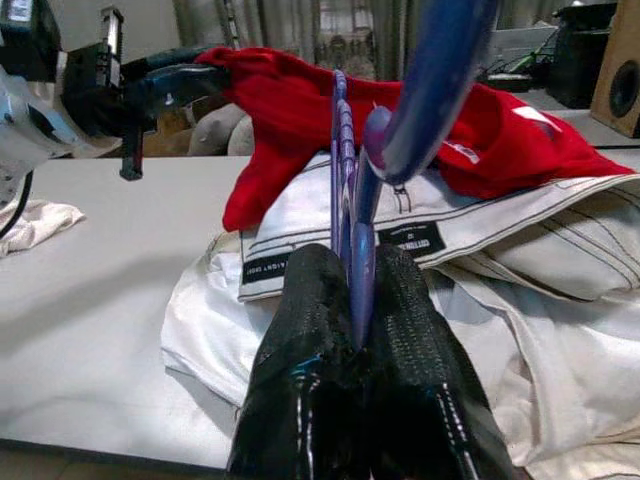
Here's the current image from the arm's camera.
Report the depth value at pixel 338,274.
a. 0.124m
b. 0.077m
b
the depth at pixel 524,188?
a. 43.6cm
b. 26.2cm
b
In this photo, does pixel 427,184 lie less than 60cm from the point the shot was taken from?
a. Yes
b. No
a
